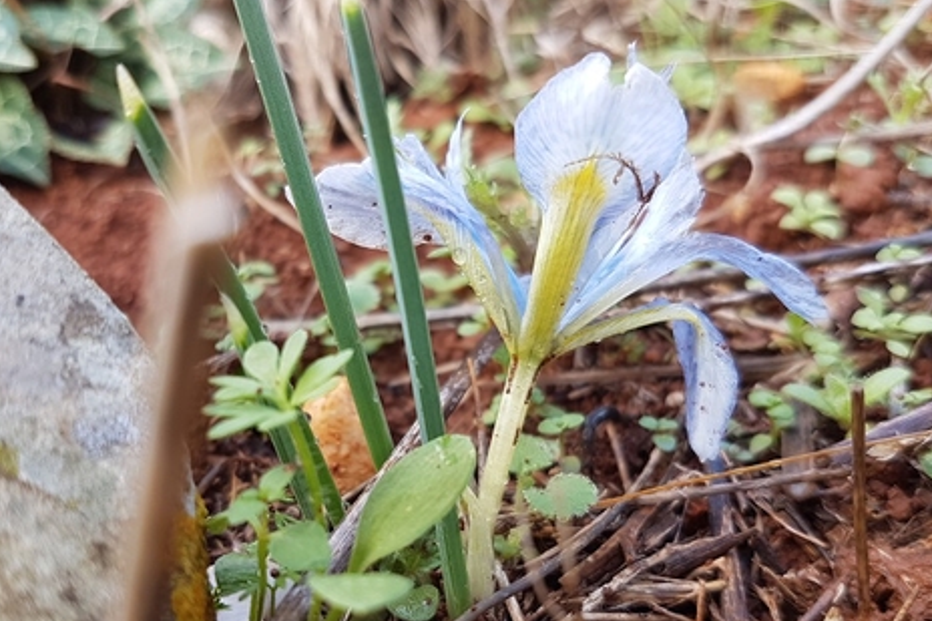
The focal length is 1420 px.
How far is the pale blue iris flower at x=583, y=228 from the flower stem at x=497, y=475, in meters? Format: JSON

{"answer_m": 0.031}

How far is the thin green stem at x=402, y=274 from the dry stalk at x=860, y=523, in meters? Format: JSON

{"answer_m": 0.056}

How far is the drooping iris petal at x=671, y=260 from point x=609, y=262, in meters? Format: JSON

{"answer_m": 0.007}

